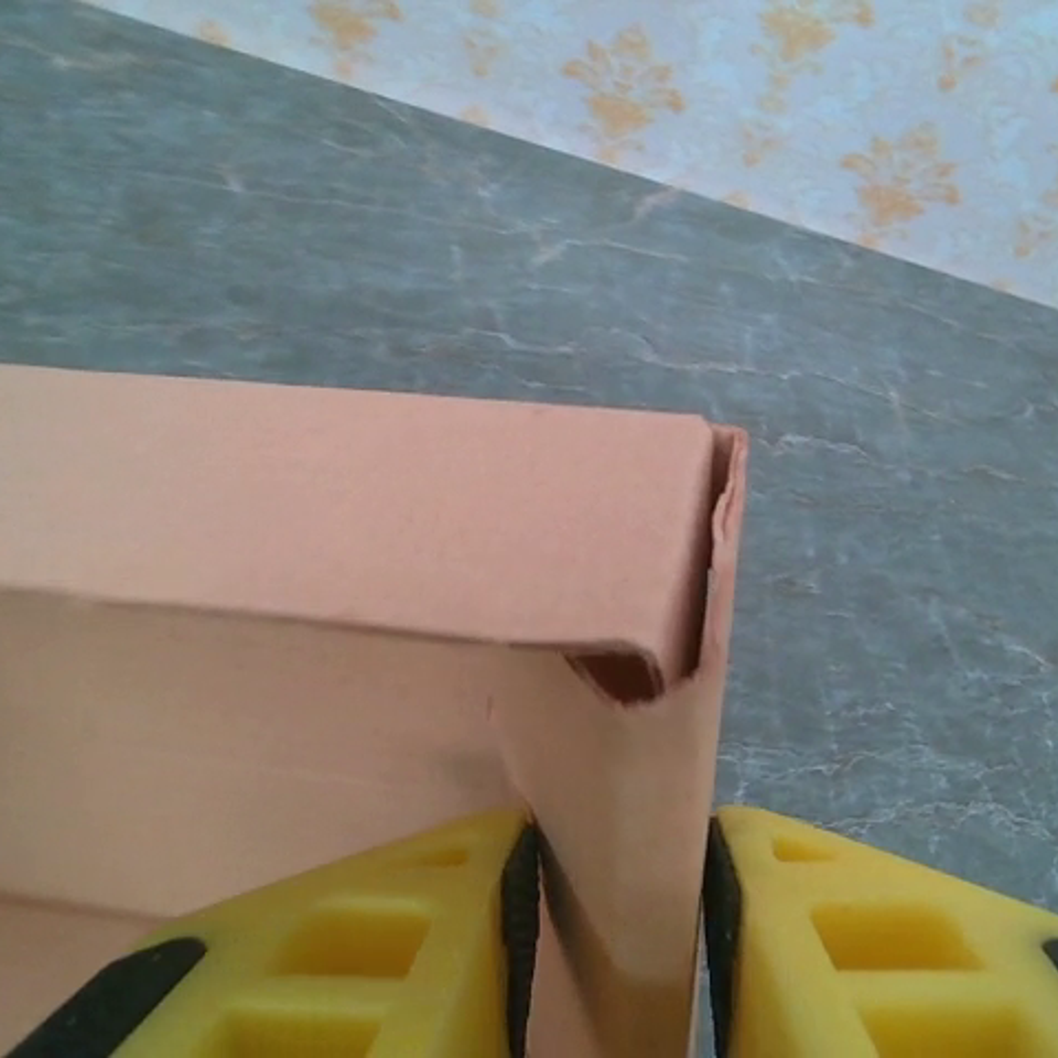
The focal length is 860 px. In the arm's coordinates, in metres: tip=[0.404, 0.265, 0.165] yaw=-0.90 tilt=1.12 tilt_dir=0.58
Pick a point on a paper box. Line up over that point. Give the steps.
Paper box: at (474, 556)
Spot straight below the gripper: (622, 845)
Gap right in the image: about -0.018 m
Gap up in the image: about 0.012 m
Image right, in the arm's axes = (cos(yaw), sin(yaw)) = (cos(-0.90), sin(-0.90)) = (0.622, -0.783)
Image up, in the arm's axes = (-sin(yaw), cos(yaw)) = (0.783, 0.622)
Move = gap right * image right + gap up * image up = -0.018 * (0.622, -0.783) + 0.012 * (0.783, 0.622) = (-0.002, 0.022) m
Target = tip + move = (0.404, 0.265) + (-0.002, 0.022) = (0.402, 0.287) m
Distance to move = sqrt((-0.002)^2 + 0.022^2) = 0.022 m
Already lined up (within 0.02 m)? 0.022 >= 0.02, so no
